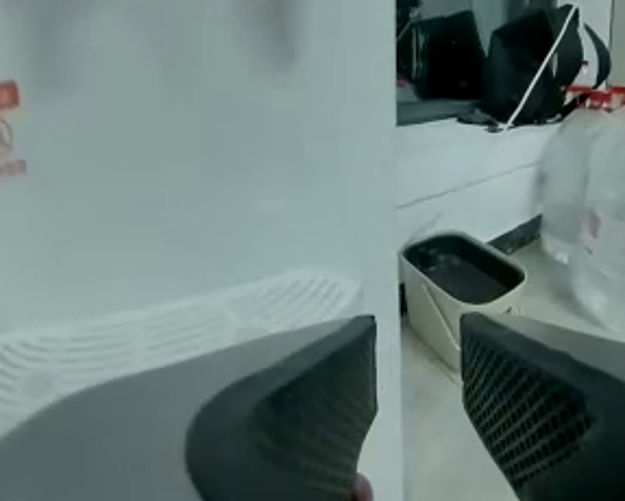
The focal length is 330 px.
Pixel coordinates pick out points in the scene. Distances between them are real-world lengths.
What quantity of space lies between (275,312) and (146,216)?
0.268 ft

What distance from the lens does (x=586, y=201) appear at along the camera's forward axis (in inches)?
22.96

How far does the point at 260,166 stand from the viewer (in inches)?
6.82

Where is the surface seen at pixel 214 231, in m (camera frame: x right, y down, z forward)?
(-0.052, -0.009, 0.184)

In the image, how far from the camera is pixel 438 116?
901mm

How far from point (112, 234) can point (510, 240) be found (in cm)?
94.3

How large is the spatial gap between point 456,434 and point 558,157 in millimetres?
720

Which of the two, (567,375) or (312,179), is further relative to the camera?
(312,179)

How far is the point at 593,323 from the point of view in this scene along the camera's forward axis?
0.60 meters

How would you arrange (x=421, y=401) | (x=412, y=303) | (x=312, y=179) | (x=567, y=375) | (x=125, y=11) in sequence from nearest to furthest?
(x=567, y=375), (x=125, y=11), (x=312, y=179), (x=421, y=401), (x=412, y=303)

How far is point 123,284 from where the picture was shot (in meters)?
0.18

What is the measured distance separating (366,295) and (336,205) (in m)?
0.06

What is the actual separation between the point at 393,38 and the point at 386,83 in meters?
0.02

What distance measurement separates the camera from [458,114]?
0.91 meters

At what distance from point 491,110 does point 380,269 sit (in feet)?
3.03

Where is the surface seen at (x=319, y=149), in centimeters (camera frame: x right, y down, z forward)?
(0.2, -5.1, 16.7)

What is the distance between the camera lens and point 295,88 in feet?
0.51

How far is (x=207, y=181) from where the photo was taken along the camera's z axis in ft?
0.56

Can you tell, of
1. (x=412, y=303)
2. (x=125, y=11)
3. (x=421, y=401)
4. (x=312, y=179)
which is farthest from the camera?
(x=412, y=303)

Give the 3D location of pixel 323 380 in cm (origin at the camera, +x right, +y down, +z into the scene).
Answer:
(0.2, 3.4, 9.0)

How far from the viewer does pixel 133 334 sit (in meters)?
0.18

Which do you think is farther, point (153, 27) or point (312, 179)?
point (312, 179)

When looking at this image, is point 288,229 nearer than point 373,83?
No
